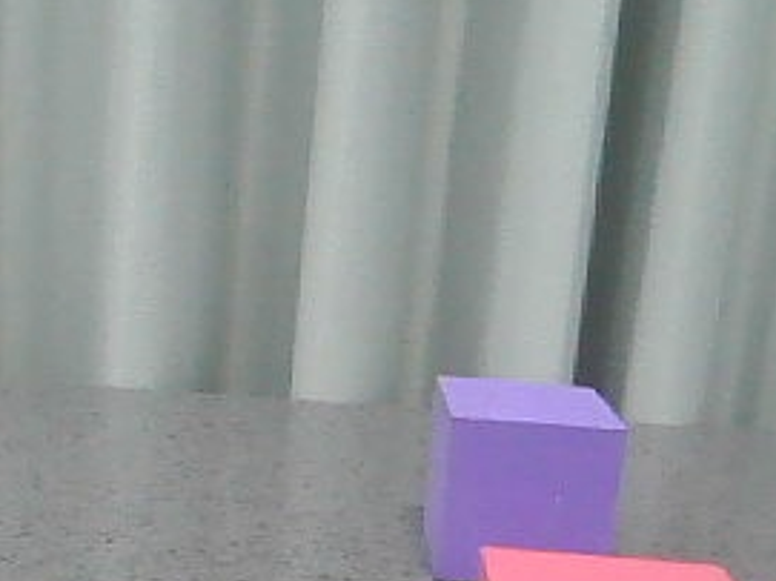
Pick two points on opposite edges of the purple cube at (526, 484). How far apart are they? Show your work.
Physical span ≈ 6.5 cm
Edges: (430, 476), (618, 493)
Span in the image = √((618 − 430)² + (493 − 476)²) = 189 px
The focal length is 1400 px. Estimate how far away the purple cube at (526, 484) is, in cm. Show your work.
Depth = focal length × physical span / span in the image = 1400 × 6.5 / 189 = 48.1 cm
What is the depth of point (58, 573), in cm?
46.4
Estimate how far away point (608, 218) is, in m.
0.737
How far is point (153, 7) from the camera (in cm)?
67.0
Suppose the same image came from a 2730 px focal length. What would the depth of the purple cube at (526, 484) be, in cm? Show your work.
Depth = focal length × physical span / span in the image = 2730 × 6.5 / 189 = 93.9 cm
